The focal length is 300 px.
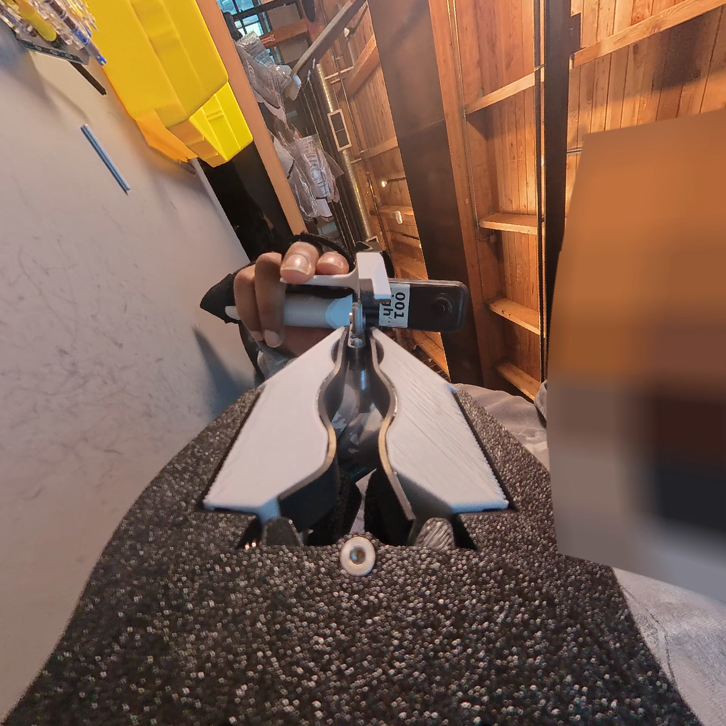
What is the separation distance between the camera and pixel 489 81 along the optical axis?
3.238 m

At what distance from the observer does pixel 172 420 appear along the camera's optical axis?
0.165 meters

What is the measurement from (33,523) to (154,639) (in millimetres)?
76

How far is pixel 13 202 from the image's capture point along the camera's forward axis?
0.409 ft

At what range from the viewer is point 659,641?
0.177 meters

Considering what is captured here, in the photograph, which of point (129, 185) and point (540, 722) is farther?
point (129, 185)

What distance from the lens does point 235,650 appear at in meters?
0.042

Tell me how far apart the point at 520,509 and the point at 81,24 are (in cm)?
31.1

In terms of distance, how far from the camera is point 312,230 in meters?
0.988

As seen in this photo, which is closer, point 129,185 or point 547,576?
point 547,576

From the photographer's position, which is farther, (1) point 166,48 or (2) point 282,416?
(1) point 166,48

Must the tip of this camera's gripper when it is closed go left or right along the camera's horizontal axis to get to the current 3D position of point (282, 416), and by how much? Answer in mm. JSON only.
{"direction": "left", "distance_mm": 23}

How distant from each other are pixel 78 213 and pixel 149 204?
0.379ft

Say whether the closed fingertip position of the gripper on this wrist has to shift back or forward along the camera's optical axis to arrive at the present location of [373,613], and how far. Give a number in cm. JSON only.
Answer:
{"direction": "back", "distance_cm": 10.7}

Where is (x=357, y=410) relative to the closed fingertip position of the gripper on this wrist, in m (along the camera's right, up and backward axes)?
(-0.008, -0.083, -0.285)

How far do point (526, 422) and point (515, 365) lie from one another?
5.197m

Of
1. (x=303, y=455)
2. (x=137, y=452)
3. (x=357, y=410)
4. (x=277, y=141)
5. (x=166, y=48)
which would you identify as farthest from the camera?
(x=277, y=141)

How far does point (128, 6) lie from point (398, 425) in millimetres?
425

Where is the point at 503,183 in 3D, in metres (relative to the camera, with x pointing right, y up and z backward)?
(1.716, 2.192, -3.721)

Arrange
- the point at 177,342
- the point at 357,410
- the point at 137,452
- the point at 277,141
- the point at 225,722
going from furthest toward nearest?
the point at 277,141 → the point at 357,410 → the point at 177,342 → the point at 137,452 → the point at 225,722

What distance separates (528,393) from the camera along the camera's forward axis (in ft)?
14.624

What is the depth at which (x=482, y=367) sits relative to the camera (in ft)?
16.135

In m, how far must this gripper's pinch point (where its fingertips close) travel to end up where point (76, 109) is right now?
0.256

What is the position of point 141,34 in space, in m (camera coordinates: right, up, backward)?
(-0.196, 0.291, -0.269)

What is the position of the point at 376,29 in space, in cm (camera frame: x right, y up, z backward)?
(15.6, 376.6, -343.8)

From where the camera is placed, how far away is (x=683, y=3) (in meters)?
1.623

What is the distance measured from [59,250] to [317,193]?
2.117ft
